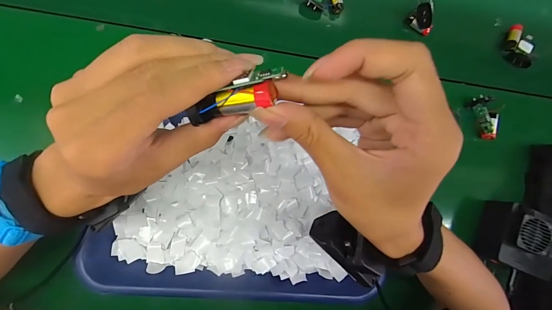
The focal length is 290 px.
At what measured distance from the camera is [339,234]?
221 mm

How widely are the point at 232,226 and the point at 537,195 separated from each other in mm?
419

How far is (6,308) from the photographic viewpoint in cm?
29.5

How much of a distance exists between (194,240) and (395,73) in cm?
28.6

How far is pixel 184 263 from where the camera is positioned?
32.5 cm

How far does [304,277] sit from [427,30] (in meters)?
0.37

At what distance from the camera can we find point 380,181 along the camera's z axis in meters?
0.15

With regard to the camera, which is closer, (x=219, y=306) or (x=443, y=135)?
(x=443, y=135)

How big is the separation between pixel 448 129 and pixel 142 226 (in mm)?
321

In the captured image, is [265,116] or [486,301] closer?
[265,116]

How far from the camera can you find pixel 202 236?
1.087 ft

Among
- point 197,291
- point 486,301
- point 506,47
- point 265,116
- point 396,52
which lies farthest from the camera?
point 506,47

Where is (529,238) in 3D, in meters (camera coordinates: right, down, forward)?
(0.301, 0.099, 0.327)

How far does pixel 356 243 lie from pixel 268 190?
15.0 cm

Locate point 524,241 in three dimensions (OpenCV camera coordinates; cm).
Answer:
(29.5, 10.2, 32.8)

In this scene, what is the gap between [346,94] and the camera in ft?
0.47

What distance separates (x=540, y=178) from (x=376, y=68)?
0.43m

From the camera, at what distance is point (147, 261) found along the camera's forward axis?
32.4 cm

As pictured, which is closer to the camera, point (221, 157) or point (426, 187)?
point (426, 187)

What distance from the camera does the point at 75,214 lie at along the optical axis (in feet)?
0.69

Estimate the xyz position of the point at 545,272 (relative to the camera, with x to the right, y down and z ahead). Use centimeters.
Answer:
(33.0, 14.4, 33.7)

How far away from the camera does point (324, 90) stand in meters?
0.14

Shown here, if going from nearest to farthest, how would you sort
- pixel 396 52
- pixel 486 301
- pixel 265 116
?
1. pixel 396 52
2. pixel 265 116
3. pixel 486 301
